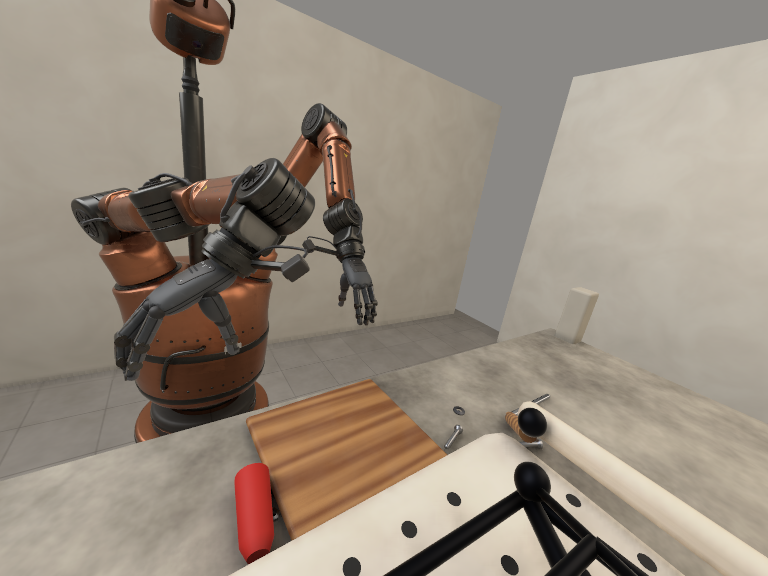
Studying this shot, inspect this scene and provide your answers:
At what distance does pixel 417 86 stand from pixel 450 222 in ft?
4.010

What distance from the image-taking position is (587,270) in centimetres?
232.2

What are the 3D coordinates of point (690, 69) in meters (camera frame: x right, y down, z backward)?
(1.836, -1.309, -1.804)

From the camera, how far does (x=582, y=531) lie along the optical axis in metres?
0.281

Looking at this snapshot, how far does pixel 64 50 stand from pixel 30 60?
0.443ft

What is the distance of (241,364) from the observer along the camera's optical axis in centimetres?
86.4

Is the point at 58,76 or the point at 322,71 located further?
the point at 322,71

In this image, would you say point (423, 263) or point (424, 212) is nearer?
point (424, 212)

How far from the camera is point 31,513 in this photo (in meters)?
0.455

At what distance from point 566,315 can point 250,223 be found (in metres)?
1.424

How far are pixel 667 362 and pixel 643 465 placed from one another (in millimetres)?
1763

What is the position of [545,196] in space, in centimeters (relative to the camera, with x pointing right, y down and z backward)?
(136.4, -77.3, -254.4)

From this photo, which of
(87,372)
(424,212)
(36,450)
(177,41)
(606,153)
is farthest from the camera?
(424,212)

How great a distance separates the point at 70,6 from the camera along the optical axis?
1317 mm

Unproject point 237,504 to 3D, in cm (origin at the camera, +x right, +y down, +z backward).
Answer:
(-23.1, 34.1, -47.5)

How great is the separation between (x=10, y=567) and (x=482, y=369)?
1.050 metres

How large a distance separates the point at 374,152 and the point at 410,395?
6.638 feet

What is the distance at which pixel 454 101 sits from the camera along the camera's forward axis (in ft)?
8.517

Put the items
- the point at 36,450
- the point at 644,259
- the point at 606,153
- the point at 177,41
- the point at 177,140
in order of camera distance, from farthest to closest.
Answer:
the point at 606,153, the point at 644,259, the point at 177,140, the point at 36,450, the point at 177,41

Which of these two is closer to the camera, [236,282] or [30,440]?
[236,282]

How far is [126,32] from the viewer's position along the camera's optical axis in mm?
1432

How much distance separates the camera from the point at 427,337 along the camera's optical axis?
9.508ft

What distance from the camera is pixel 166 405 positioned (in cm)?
82.1
